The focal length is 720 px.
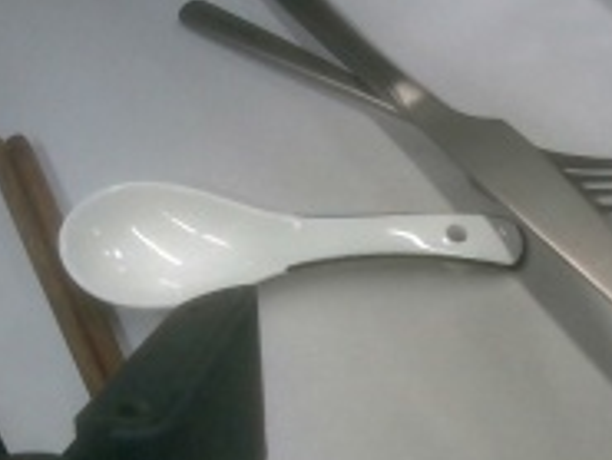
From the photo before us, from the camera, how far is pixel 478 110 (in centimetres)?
23.8

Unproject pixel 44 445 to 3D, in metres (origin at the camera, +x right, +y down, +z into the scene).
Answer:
(-0.075, 0.063, 0.216)

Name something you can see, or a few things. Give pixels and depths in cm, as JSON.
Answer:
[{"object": "white spoon", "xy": [256, 239], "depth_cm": 22.0}, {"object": "fork", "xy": [372, 87], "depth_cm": 24.3}, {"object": "knife", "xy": [504, 170], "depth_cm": 20.5}]

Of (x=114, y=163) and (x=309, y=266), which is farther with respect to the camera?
(x=114, y=163)

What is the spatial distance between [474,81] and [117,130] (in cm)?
12.7

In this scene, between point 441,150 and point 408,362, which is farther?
point 441,150

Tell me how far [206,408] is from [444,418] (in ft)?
0.409

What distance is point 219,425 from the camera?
8.2 centimetres

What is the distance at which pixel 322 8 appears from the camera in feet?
0.890

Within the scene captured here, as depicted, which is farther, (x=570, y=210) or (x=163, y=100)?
(x=163, y=100)

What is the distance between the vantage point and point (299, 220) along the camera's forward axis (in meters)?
0.218

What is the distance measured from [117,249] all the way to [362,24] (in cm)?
12.1

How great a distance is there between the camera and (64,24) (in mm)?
305

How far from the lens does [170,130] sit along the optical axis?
0.870 feet

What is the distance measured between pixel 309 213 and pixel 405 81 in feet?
0.175

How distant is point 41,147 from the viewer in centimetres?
27.6

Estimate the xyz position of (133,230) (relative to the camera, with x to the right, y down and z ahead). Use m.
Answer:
(-0.050, 0.001, 0.226)

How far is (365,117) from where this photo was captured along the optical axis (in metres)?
0.248
